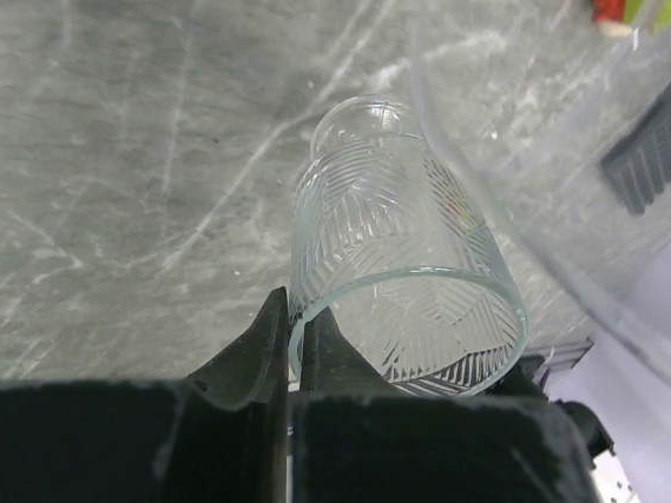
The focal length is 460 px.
Of pixel (x=203, y=5) and pixel (x=184, y=240), which sits deeper in the scene? -> pixel (x=184, y=240)
Could you tell me how far apart pixel (x=184, y=240) and pixel (x=558, y=392) really are? -> 87.9 centimeters
Estimate the distance between the camera and pixel (x=401, y=87). -> 27.1 centimeters
Camera-to-pixel (x=59, y=368) range? -> 26.8 centimeters
